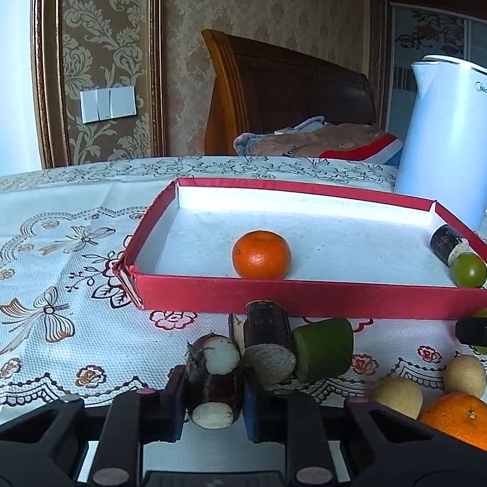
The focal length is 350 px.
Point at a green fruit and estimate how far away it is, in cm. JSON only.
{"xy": [470, 270], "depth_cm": 23.8}
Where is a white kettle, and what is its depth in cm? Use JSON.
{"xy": [449, 164], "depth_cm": 35.1}
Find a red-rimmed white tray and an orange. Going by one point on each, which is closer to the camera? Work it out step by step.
Red-rimmed white tray: at (362, 256), depth ≈ 29.4 cm
Orange: at (262, 256), depth ≈ 23.8 cm
Compare the depths: 23.8 < 29.4
Answer: orange
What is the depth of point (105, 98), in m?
0.80
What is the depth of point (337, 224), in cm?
34.8
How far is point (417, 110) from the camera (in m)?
0.36
